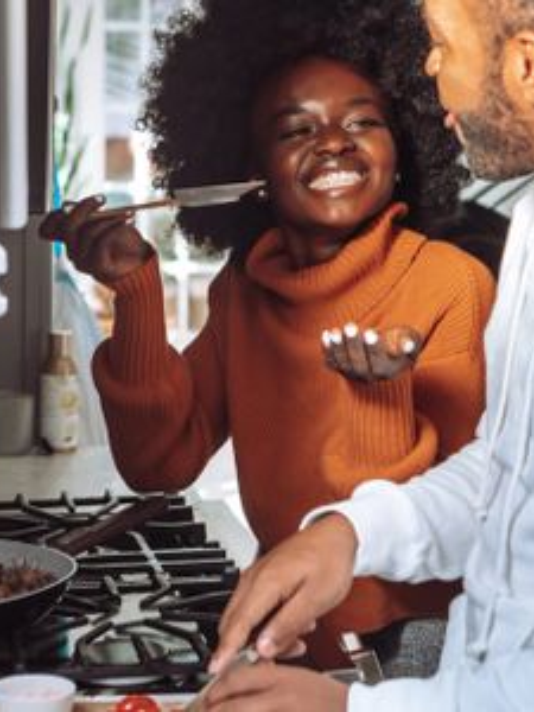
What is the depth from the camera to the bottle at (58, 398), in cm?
319.7
